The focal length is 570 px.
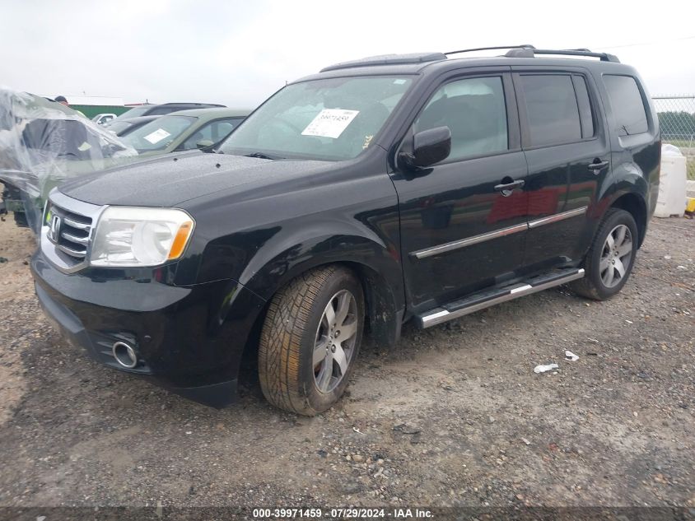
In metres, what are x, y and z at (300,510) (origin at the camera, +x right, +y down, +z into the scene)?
(-0.19, 1.02, 2.31)

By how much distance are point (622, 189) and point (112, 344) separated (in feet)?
12.9

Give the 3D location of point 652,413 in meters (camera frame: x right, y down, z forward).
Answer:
(1.70, 0.85, 3.15)

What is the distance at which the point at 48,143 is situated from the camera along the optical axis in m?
5.70

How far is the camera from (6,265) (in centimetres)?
552

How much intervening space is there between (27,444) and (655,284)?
17.3 ft

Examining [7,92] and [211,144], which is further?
[7,92]

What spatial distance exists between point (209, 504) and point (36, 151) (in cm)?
462

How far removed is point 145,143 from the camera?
695cm

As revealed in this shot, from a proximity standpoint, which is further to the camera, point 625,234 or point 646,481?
point 625,234

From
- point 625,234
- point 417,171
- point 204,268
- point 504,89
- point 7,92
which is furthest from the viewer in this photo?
point 7,92

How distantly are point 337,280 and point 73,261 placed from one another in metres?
1.26

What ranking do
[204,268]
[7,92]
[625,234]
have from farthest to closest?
1. [7,92]
2. [625,234]
3. [204,268]

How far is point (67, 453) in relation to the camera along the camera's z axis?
261 cm

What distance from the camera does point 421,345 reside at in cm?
391

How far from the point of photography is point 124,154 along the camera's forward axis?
6.17 metres

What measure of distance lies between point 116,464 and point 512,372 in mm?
2331

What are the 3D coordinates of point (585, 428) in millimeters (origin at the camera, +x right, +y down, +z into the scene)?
(1248, 883, 2974)

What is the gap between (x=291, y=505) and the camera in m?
2.33

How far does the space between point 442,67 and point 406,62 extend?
0.37m

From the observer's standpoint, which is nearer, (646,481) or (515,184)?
(646,481)

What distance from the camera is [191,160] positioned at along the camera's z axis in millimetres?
3366

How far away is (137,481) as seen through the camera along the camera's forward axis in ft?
8.00
